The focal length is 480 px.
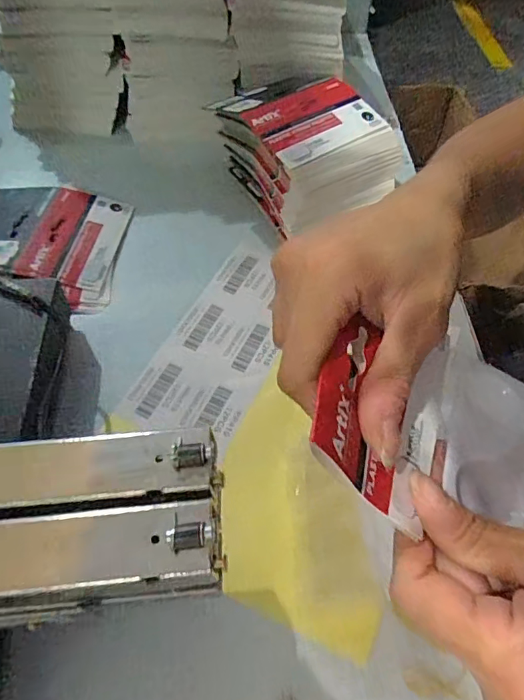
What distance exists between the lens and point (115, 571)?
0.577ft

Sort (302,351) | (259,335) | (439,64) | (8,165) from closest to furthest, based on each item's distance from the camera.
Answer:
(302,351) → (259,335) → (8,165) → (439,64)

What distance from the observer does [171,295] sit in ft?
1.30

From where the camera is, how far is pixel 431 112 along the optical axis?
0.79 m

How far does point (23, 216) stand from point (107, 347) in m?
0.15

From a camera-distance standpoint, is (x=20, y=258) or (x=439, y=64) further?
(x=439, y=64)

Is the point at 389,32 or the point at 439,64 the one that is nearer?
the point at 389,32

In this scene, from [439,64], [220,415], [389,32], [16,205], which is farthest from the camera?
[439,64]

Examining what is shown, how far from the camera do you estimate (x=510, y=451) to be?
0.21m

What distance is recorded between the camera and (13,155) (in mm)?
477

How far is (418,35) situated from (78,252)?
634 mm

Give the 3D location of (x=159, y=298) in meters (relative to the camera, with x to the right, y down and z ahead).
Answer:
(-0.082, -0.043, 0.390)

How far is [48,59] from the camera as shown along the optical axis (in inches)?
17.46

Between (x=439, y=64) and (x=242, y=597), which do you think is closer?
(x=242, y=597)

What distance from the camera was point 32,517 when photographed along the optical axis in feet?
0.61

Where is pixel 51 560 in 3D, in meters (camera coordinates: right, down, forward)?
(-0.073, 0.073, 0.179)

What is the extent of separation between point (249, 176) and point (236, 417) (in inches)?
8.52

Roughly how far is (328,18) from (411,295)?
0.36 meters

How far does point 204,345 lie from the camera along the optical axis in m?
0.36

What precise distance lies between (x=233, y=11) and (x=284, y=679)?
49.2 cm

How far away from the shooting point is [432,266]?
180 mm

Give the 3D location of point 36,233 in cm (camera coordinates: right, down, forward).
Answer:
(-18.3, -9.6, 39.5)

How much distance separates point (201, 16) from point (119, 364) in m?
0.32
